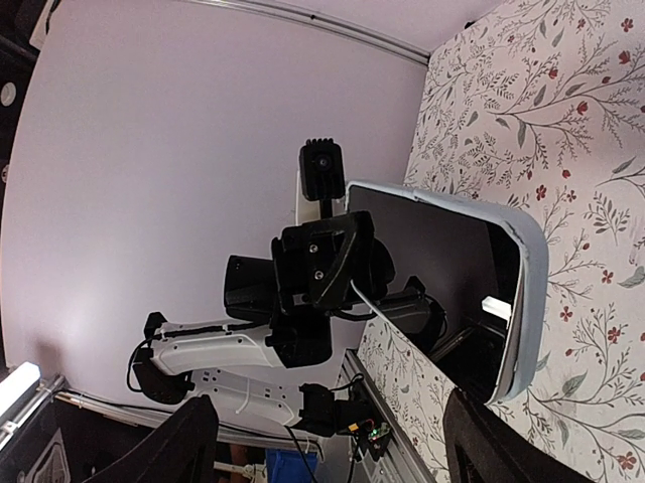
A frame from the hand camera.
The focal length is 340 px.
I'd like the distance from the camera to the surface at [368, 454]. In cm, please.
About 55.2 cm from the camera.
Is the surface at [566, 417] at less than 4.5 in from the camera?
no
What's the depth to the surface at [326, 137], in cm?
Depth: 72.7 cm.
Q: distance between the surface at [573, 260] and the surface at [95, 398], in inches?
I get 39.8 in.
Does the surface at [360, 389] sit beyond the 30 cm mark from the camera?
yes
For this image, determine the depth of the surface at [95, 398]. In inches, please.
The surface at [95, 398] sits about 27.2 in away.
